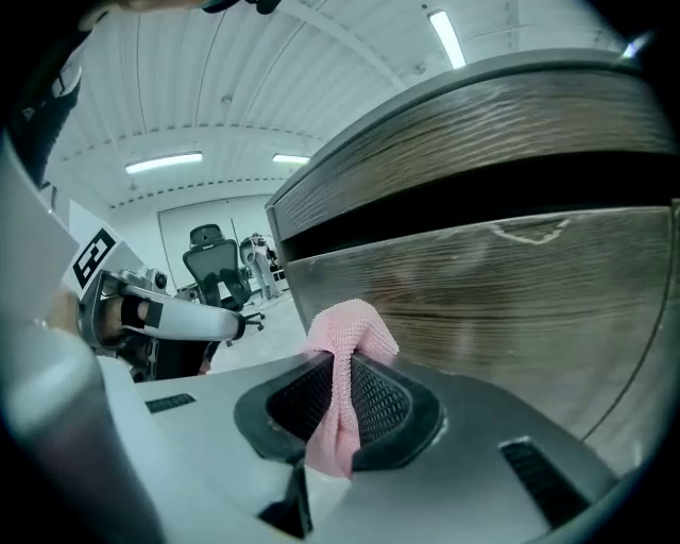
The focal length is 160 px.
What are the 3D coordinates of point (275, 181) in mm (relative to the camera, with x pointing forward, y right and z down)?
(4037, -1871, -2578)

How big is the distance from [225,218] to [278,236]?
14.375 ft

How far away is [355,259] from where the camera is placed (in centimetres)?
13.8

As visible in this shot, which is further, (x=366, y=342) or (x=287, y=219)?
(x=287, y=219)

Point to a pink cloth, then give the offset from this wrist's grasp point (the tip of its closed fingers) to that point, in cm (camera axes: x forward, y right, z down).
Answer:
(351, 328), offset (-0.6, 1.3, -1.6)

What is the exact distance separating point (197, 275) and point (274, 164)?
328.9 cm

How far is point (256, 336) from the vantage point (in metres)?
1.443

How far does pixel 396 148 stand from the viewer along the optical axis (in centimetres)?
8.6

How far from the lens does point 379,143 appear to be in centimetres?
9.1

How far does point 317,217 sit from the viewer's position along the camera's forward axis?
15.1 centimetres

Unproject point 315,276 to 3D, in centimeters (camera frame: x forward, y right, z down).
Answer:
(18.3, -3.0, 0.6)

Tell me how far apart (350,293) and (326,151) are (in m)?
0.133

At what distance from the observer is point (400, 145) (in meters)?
0.084

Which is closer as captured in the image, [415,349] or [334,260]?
[415,349]

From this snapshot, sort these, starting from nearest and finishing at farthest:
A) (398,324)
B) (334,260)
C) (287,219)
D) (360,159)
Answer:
(360,159) < (398,324) < (334,260) < (287,219)

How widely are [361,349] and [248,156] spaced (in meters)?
3.933

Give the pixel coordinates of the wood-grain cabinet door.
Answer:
(510, 303)

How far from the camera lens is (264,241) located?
8.351 feet

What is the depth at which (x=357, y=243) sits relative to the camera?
5.60 inches
